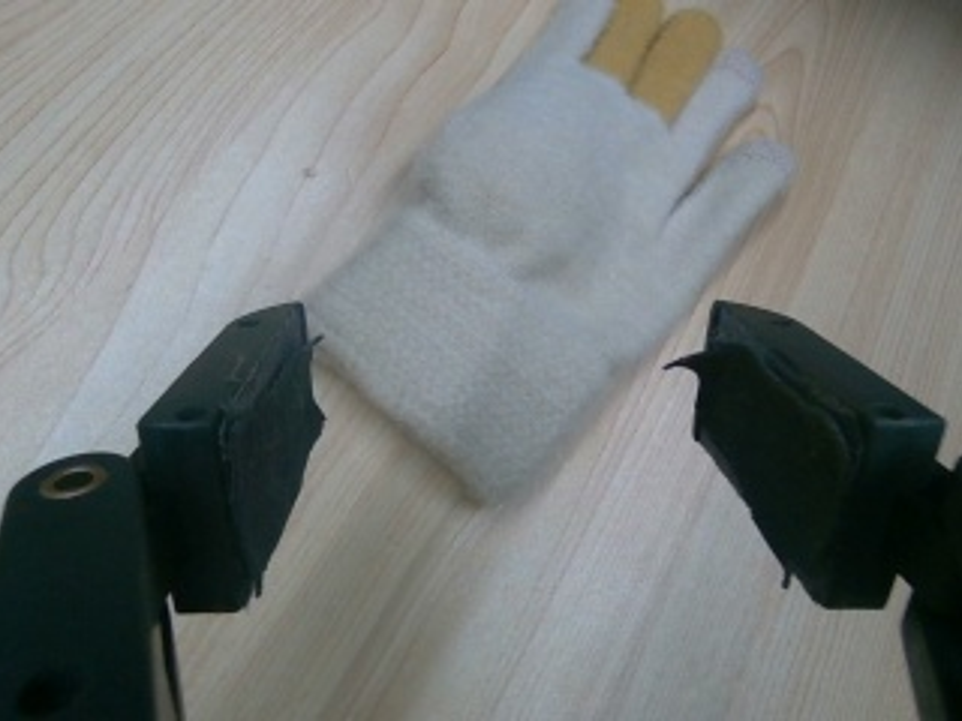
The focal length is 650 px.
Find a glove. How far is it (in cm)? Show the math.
Location: (530, 274)
Opposite edges: (442, 128), (671, 326)
Size in the image = sqrt((671 - 442)^2 + (326 - 128)^2) = 303 px
Actual size ≈ 9.2 cm
Depth = focal length * actual size / size in the image = 650 * 9.2 / 303 = 19.7 cm
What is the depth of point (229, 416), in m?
0.07
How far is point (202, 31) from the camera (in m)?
0.21
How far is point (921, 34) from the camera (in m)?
0.28
